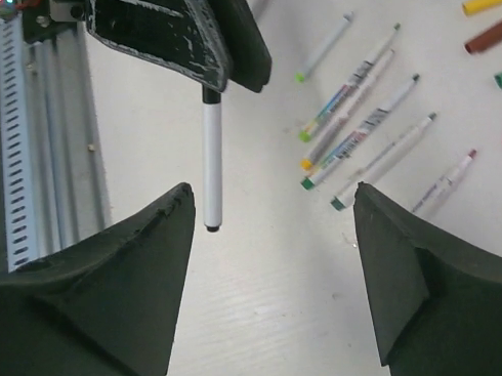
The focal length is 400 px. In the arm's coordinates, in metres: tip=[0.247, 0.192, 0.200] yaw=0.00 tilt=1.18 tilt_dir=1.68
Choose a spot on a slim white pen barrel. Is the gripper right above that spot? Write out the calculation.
Slim white pen barrel: pixel (212, 141)
Going straight down, the gripper lands at: (340, 229)
Offset right in the picture ≈ -0.038 m
Offset up in the picture ≈ 0.029 m
Picture right, in the arm's axes = (cos(yaw), sin(yaw)) = (cos(0.00), sin(0.00)) = (1.000, 0.000)
Picture up, in the arm's axes = (-sin(yaw), cos(yaw)) = (0.000, 1.000)
Move = offset right · picture right + offset up · picture up = -0.038 · (1.000, 0.000) + 0.029 · (0.000, 1.000) = (-0.038, 0.029) m
Target = tip + move = (0.247, 0.192) + (-0.038, 0.029) = (0.209, 0.221) m
Length of the move = √((-0.038)² + 0.029²) = 0.048 m
Lined up (within 0.02 m)? 0.048 ≥ 0.02, so no
